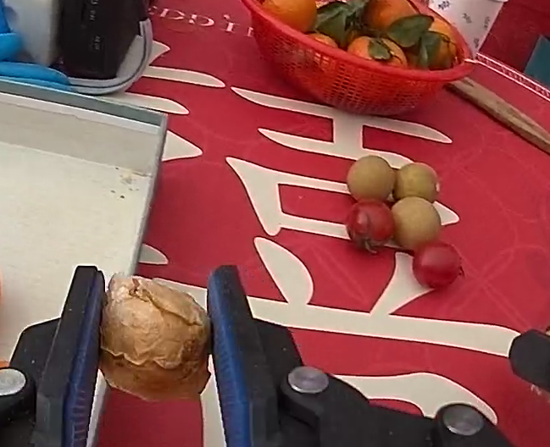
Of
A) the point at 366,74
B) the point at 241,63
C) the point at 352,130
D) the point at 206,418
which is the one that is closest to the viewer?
the point at 206,418

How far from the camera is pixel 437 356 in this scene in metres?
0.215

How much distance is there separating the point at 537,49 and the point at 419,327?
129.6 cm

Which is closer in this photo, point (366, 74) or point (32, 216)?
point (32, 216)

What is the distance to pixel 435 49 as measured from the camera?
31.9cm

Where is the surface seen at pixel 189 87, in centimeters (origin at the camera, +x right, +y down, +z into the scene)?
(-5.1, -8.2, 30.4)

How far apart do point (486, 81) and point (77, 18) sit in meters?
0.352

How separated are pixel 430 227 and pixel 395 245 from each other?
21mm

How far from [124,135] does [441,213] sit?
176 millimetres

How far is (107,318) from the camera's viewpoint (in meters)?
0.105

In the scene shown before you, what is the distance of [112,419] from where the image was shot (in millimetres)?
160

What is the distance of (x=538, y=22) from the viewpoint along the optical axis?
1.286 m

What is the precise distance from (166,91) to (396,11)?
6.00 inches

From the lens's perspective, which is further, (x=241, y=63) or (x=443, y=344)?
(x=241, y=63)

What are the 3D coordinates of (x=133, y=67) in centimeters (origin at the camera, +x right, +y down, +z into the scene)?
(-8.2, -9.2, 29.0)

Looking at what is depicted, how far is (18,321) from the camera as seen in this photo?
170 millimetres

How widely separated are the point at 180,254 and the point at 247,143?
89 millimetres

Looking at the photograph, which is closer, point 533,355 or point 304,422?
point 304,422

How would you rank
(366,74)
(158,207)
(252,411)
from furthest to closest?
(366,74) → (158,207) → (252,411)

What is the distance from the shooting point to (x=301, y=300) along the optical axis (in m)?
0.217

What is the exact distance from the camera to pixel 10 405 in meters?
0.071

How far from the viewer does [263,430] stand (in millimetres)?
77

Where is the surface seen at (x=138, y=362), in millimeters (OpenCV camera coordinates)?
(-27, 29, 102)
